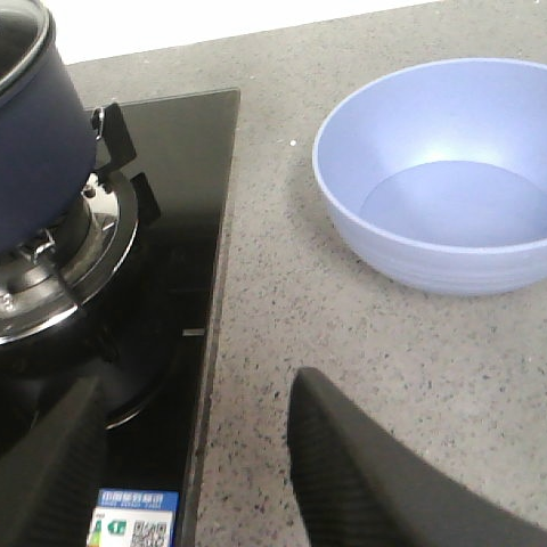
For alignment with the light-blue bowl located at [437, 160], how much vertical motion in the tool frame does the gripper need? up 0.2 inches
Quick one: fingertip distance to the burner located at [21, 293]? 10.9 inches
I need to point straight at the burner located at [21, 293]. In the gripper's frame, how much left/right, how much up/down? left 4.5 inches, down 3.1 inches
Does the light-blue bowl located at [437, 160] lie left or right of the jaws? right
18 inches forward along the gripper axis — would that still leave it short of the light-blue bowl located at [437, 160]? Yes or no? no
